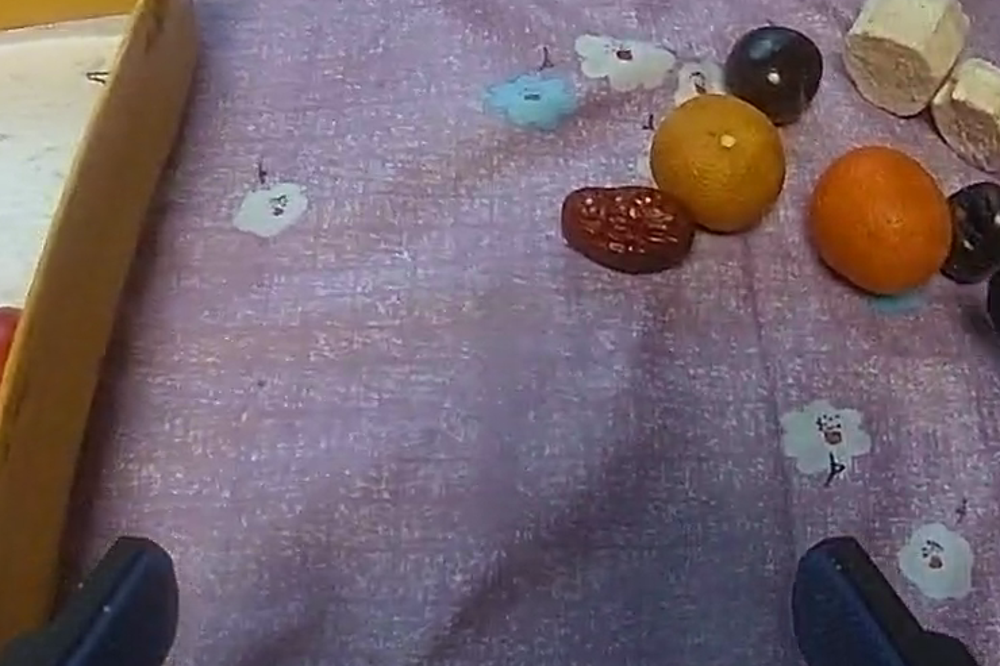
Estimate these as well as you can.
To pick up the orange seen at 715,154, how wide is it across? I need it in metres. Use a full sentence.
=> The orange seen at 715,154 is roughly 0.031 metres across.
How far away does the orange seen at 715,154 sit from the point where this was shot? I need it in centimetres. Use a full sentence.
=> Seen from the camera, the orange seen at 715,154 lies at a depth of 17.8 centimetres.
